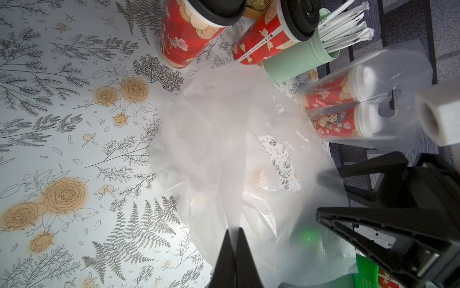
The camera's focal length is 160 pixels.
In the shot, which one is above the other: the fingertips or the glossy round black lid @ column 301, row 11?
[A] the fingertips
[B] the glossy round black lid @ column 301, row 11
[B] the glossy round black lid @ column 301, row 11
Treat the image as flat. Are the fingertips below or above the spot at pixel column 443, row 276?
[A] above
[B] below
[A] above
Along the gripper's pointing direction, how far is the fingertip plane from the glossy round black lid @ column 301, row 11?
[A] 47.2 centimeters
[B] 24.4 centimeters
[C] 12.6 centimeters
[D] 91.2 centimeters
[B] 24.4 centimeters
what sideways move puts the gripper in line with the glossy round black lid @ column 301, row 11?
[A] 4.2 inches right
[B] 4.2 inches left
[A] 4.2 inches right
